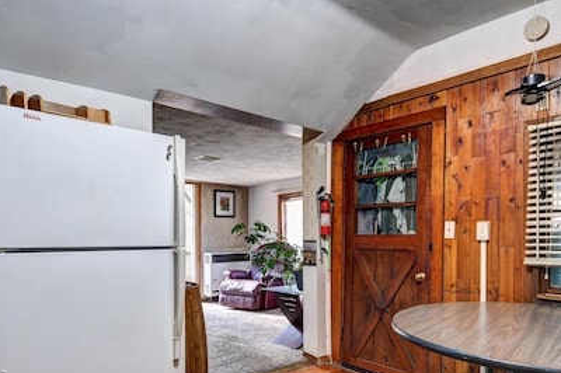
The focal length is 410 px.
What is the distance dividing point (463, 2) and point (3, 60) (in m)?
2.62

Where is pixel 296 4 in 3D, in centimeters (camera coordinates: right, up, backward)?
(11, 105, -254)

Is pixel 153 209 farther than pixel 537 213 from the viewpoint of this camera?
No

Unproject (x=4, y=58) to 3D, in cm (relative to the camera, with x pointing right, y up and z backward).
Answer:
(-141, 65, -231)

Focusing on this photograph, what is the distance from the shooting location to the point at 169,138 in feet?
6.70

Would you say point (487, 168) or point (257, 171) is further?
point (257, 171)

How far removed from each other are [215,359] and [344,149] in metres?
2.32

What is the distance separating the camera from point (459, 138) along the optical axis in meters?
2.83

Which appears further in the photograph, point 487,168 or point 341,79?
point 341,79

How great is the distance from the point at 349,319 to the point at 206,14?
2547 mm

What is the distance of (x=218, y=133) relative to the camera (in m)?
4.89

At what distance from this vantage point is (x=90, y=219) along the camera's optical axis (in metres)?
1.77

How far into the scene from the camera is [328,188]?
3.70 m

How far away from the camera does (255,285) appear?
666 centimetres

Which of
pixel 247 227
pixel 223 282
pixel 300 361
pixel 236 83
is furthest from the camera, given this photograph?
pixel 247 227

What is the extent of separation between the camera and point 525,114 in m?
2.51

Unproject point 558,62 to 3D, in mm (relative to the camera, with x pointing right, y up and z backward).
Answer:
(1666, 734, -2425)

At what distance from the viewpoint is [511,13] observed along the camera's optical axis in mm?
2681

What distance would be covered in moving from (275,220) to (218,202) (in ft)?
4.19

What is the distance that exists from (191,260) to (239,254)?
3.13ft

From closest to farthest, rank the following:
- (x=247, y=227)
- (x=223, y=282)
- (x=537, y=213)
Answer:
(x=537, y=213) → (x=223, y=282) → (x=247, y=227)

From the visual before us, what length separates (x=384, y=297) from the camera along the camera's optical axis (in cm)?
318

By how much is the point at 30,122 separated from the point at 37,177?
21cm
